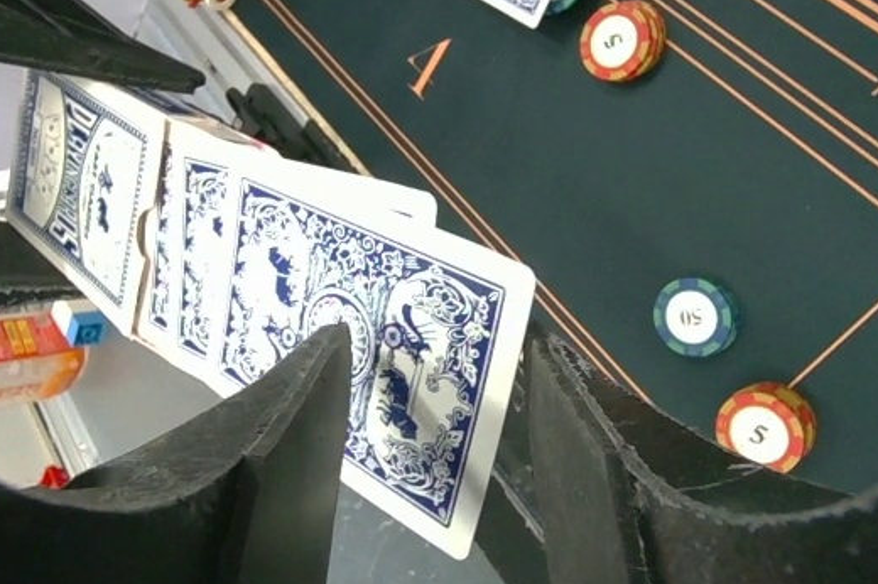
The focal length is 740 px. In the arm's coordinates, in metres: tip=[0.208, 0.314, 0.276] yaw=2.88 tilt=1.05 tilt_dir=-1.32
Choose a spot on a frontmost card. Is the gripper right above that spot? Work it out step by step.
Frontmost card: at (385, 291)
Spot straight below the gripper: (434, 378)
Gap right in the picture ≈ -0.011 m
Gap up in the picture ≈ 0.018 m
Picture right, in the arm's axes = (cos(yaw), sin(yaw)) = (cos(2.88), sin(2.88)) = (-0.966, 0.259)
Picture up, in the arm's axes = (-sin(yaw), cos(yaw)) = (-0.259, -0.966)
Move = gap right × picture right + gap up × picture up = -0.011 × (-0.966, 0.259) + 0.018 × (-0.259, -0.966) = (0.006, -0.020) m
New position = tip + move = (0.208, 0.314) + (0.006, -0.020) = (0.214, 0.294) m
Length of the move = √(0.006² + (-0.020)²) = 0.021 m
Lined up (within 0.02 m)? 0.021 ≥ 0.02, so no
